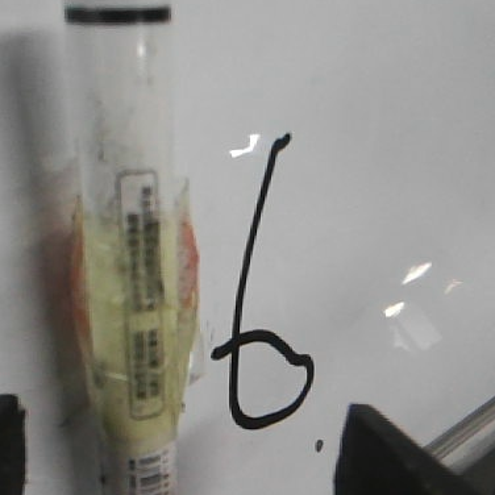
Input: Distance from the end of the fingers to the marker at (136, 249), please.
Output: 1.5 inches.
